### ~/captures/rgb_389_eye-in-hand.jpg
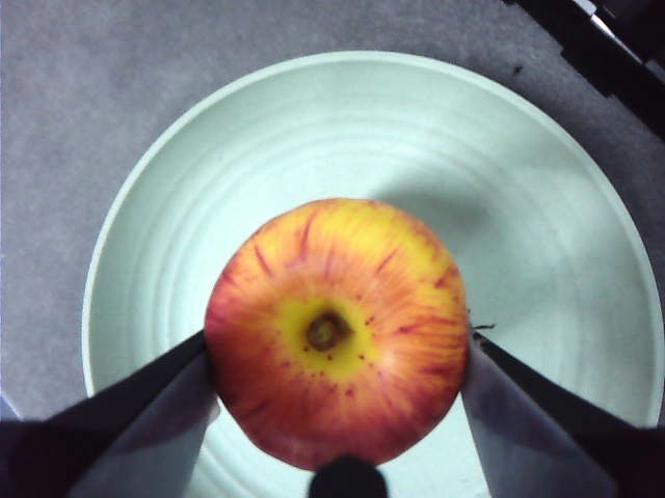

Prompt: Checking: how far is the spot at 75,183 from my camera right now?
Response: 21.0 centimeters.

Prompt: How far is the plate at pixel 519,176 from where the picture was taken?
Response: 16.5 centimeters.

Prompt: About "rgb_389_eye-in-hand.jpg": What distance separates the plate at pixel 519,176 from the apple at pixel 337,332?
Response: 9.5 centimeters.

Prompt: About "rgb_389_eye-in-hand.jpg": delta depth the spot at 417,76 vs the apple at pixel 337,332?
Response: 4.9 centimeters.

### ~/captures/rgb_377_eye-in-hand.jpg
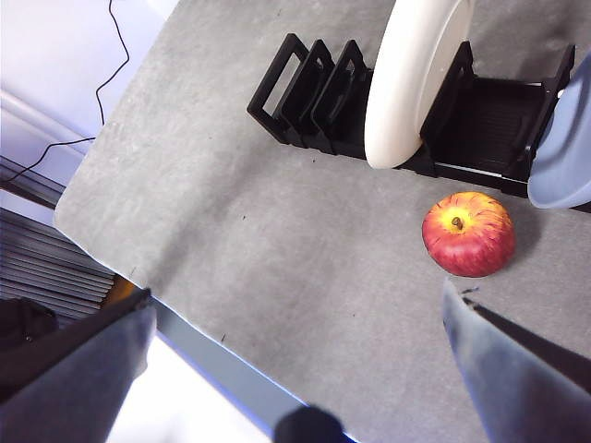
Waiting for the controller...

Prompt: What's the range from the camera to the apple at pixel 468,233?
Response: 33.8 centimeters.

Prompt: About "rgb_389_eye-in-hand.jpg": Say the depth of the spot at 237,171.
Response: 19.0 centimeters.

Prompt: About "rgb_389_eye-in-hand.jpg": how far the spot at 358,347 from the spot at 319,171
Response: 9.8 centimeters.

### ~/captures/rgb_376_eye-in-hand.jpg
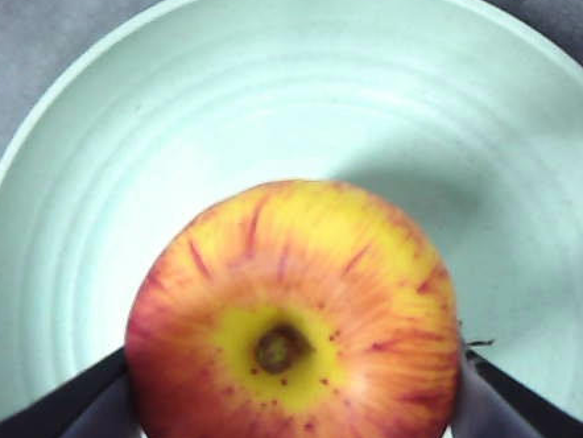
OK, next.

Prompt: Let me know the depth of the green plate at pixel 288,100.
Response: 18.5 centimeters.

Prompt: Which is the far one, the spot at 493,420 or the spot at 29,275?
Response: The spot at 29,275.

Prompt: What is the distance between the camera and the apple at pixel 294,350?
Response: 10.9 centimeters.

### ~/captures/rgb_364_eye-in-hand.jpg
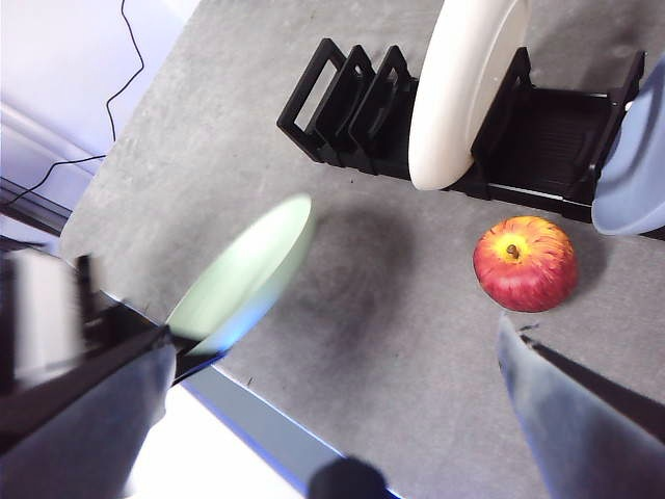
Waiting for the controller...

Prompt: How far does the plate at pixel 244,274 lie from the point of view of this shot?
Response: 46.0 centimeters.

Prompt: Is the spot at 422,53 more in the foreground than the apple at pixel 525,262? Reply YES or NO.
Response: NO.

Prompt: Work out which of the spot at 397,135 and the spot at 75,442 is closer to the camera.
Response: The spot at 75,442.

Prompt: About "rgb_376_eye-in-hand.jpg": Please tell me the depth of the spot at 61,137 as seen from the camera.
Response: 18.3 centimeters.

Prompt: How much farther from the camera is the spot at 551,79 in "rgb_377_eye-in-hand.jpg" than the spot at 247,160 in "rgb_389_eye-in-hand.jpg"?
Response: 20.3 centimeters.

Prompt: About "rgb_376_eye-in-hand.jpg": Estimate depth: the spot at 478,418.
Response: 10.7 centimeters.

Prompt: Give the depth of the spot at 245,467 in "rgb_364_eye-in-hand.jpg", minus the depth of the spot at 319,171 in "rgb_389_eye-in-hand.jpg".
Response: 27.6 centimeters.

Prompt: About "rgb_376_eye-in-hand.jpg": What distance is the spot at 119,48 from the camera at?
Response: 17.4 centimeters.

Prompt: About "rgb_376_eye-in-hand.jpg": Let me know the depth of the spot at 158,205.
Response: 19.4 centimeters.

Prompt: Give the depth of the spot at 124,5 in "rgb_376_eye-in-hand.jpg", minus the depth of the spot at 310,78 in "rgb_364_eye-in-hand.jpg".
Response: -33.6 centimeters.

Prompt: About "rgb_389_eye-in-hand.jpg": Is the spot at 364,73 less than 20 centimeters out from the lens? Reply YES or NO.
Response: YES.

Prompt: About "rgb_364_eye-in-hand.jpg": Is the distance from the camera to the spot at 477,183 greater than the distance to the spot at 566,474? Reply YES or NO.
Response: YES.

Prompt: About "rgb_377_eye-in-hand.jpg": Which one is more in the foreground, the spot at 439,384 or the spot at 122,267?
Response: The spot at 439,384.

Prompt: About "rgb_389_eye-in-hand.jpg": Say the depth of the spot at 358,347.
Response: 10.8 centimeters.

